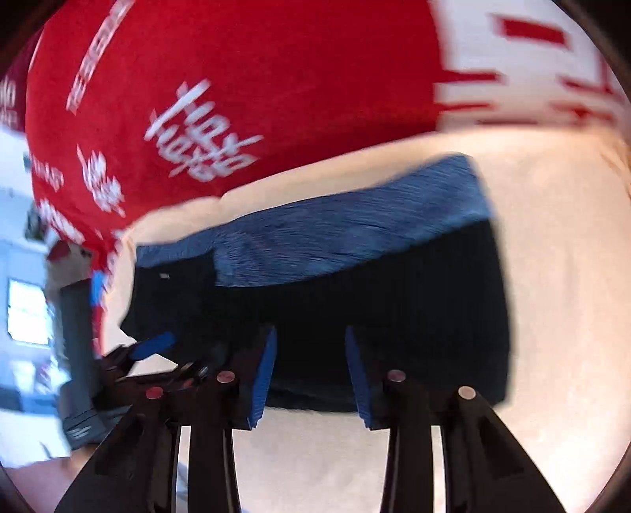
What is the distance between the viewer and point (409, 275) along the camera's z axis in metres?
0.164

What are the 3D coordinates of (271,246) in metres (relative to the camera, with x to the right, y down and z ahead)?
(-0.035, -0.017, 0.209)

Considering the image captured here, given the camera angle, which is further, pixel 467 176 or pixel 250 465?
pixel 250 465

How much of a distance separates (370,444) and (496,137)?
29.1 centimetres

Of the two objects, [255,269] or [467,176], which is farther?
[255,269]

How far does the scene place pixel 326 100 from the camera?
0.178 meters

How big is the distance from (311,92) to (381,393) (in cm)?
22.0

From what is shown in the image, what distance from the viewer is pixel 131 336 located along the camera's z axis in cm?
41.3

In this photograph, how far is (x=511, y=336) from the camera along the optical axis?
12.3cm

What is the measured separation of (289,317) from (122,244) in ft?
2.213

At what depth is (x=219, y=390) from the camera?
6.8 centimetres

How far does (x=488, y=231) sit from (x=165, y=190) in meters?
0.472

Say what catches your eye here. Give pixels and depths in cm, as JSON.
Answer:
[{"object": "pants", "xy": [394, 316], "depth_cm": 16.3}]

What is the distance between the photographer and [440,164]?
15.1 cm

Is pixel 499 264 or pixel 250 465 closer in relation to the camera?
pixel 499 264

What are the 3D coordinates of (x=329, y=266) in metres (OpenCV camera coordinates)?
(0.014, 0.000, 0.190)

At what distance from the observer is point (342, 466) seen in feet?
0.511

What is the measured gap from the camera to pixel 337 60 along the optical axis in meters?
0.137
